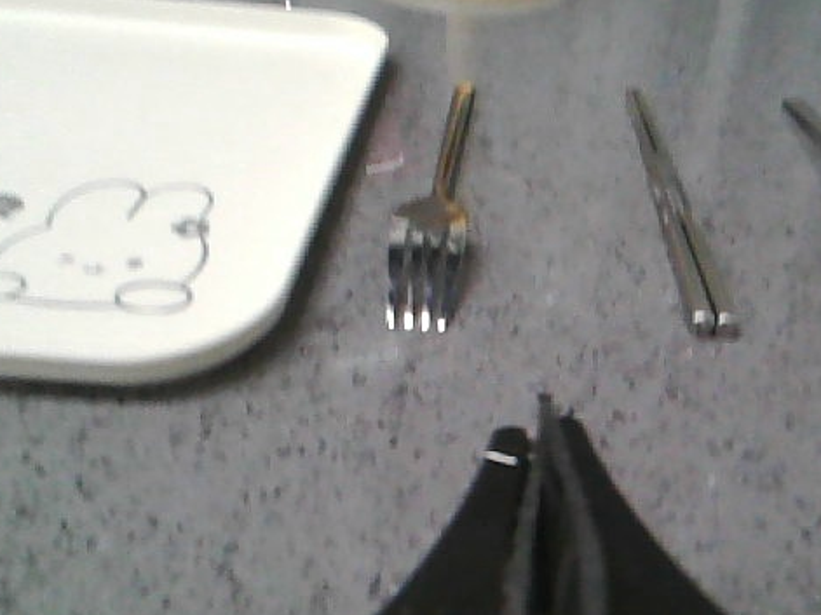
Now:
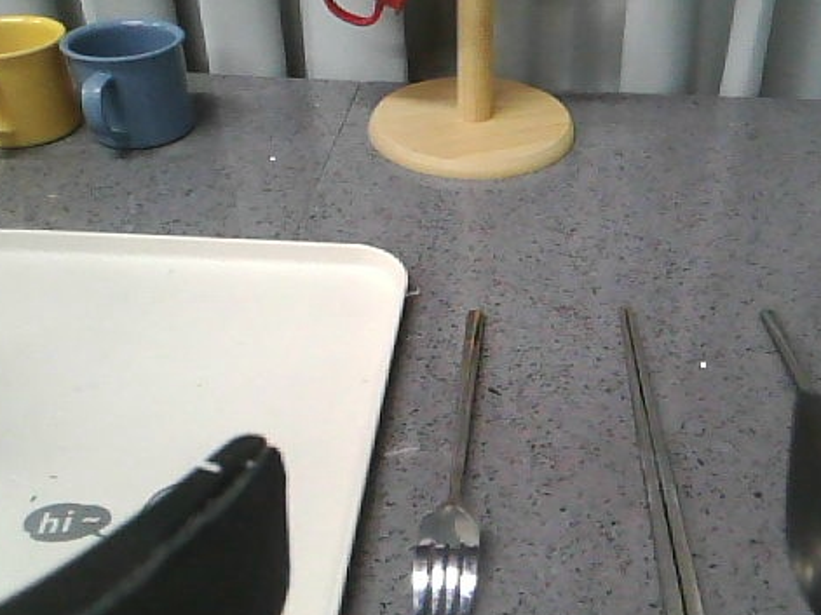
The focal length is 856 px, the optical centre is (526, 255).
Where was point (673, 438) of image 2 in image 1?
[690, 186]
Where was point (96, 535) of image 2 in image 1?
[2, 213]
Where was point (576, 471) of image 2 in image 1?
[579, 203]
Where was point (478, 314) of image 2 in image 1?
[468, 84]
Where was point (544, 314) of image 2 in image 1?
[542, 91]
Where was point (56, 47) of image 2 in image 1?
out of view
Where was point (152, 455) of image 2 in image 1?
[80, 161]
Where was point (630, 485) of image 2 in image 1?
[642, 216]
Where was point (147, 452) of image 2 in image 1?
[74, 158]
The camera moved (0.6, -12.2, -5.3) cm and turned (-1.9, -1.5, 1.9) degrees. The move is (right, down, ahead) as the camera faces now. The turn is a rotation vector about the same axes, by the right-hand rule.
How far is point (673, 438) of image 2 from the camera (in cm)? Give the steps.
Match in image 1: (690, 186)
Lens distortion: small
With the camera's turn undone = (690, 186) rotated by (1.9, 1.5, -1.9) degrees = (711, 151)
Parallax in y = 151 - 438 = -287 px
Pixels from centre = 151 - 255 = -104 px
Depth = (focal length * move down - pixels from centre * move ahead) / parallax = (856 * (-12.2) - (-104) * (-5.3)) / (-287) = (-10443.2 - 551.2) / (-287) = -10994.4 / (-287) = 38.3 cm
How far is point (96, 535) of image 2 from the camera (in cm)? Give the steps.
Match in image 1: (2, 213)
Lens distortion: small
With the camera's turn undone = (2, 213) rotated by (1.9, 1.5, -1.9) degrees = (30, 202)
Parallax in y = 202 - 535 = -333 px
Pixels from centre = 202 - 255 = -53 px
Depth = (focal length * move down - pixels from centre * move ahead) / parallax = (856 * (-12.2) - (-53) * (-5.3)) / (-333) = (-10443.2 - 280.9) / (-333) = -10724.1 / (-333) = 32.2 cm
